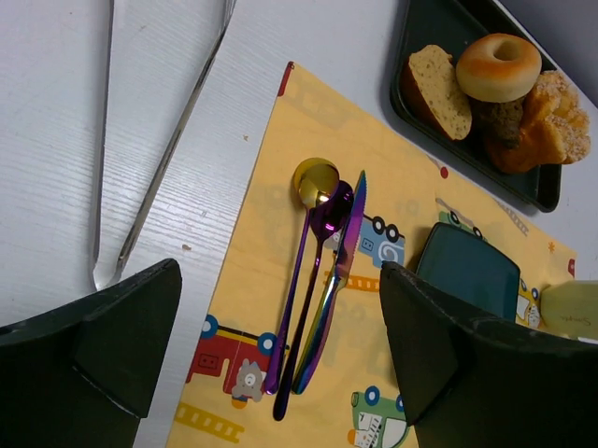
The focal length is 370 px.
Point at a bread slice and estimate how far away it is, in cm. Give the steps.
Pixel: (436, 100)
Edges: (418, 52), (450, 138)
Apparent size = sqrt((450 - 418)^2 + (138 - 52)^2) = 92 px
Actual size ≈ 10.0 cm
Distance from the camera = focal length * actual size / apparent size = 370 * 10.0 / 92 = 40.2 cm
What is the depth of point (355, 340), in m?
0.346
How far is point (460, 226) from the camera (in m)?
0.434
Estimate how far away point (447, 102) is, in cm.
41.4
